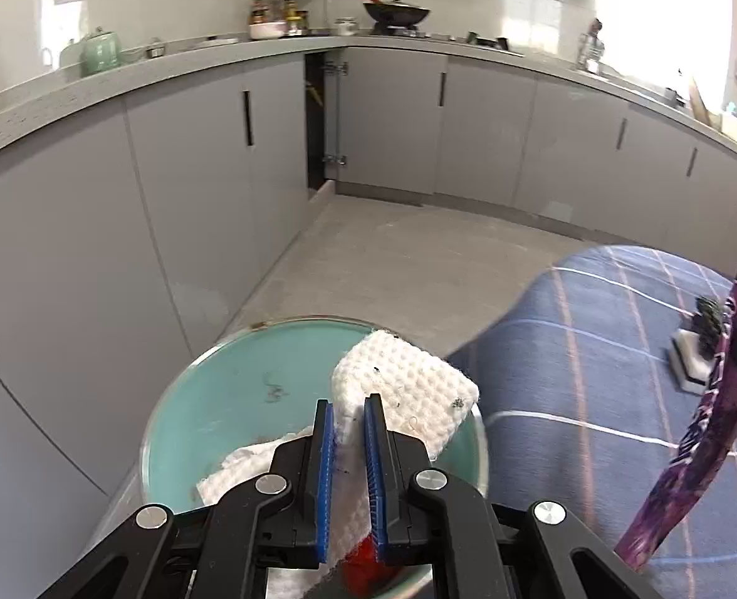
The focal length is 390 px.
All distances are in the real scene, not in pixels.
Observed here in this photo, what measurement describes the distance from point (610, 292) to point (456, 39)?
1.637 metres

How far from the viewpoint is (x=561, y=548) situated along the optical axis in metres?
0.053

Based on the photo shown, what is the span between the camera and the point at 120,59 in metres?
0.820

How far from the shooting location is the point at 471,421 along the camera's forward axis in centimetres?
23.9

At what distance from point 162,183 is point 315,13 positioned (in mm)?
1782

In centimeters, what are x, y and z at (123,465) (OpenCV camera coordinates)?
(-50.7, 34.4, 63.5)

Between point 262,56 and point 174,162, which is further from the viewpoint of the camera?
point 262,56

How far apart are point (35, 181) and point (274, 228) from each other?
86.5cm

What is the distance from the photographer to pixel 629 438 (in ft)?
0.685

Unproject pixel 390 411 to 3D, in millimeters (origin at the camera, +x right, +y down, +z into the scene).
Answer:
(8, 38, 127)

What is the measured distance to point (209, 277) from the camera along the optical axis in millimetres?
885

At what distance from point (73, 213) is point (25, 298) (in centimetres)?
14.7

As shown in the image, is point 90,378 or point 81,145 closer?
point 81,145

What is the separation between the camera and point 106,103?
0.440m

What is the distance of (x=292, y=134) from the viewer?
116.8cm

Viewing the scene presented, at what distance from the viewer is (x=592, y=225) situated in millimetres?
1631

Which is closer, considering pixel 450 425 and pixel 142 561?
pixel 142 561
